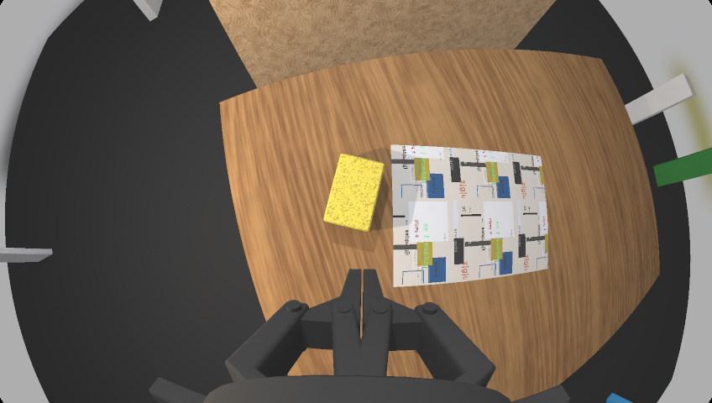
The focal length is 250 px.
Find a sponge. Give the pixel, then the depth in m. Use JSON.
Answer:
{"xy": [354, 192], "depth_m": 0.327}

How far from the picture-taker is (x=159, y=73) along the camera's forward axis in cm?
112.6

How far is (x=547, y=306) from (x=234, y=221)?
113.7 centimetres

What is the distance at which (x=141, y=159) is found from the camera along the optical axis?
3.454ft

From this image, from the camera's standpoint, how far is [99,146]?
3.442 ft

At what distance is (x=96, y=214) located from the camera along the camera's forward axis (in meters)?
0.994

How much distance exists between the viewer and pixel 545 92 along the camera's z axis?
407 millimetres

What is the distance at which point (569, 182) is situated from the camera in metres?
0.382

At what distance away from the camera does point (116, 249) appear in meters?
0.978

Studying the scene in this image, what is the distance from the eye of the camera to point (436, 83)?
39.2cm

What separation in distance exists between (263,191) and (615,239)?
77.1 cm

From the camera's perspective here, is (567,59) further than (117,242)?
No

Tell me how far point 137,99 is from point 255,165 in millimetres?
1574

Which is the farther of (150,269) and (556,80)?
(150,269)

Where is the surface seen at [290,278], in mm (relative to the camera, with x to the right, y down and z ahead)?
(-94, 110, 342)

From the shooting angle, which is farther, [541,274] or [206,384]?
[206,384]

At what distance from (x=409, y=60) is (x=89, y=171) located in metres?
2.014

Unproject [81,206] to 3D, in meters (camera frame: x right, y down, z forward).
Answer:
(-1.887, 0.032, 0.991)
